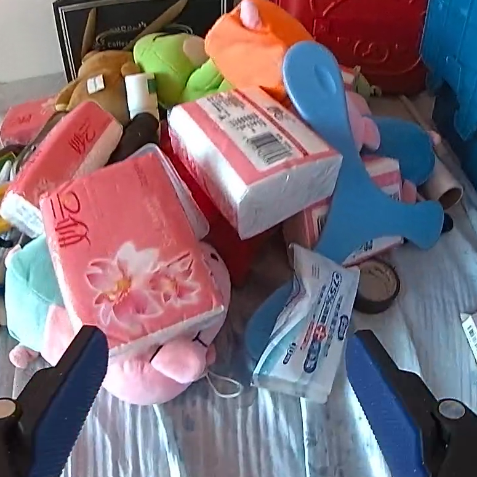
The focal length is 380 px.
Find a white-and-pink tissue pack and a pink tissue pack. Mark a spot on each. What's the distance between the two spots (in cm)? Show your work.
White-and-pink tissue pack: pixel (256, 158), depth ≈ 24.4 cm
Pink tissue pack: pixel (131, 269), depth ≈ 20.7 cm
Offset across the image ≈ 10.0 cm
Depth offset = 24.4 − 20.7 = 3.7 cm
Total distance = √(offset across the image² + depth offset²) = √(10.0² + 3.7²) = 10.7 cm
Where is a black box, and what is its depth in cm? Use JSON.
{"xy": [143, 16], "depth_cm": 49.6}
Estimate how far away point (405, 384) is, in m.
0.085
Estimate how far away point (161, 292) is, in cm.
20.4
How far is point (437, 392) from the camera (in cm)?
26.5
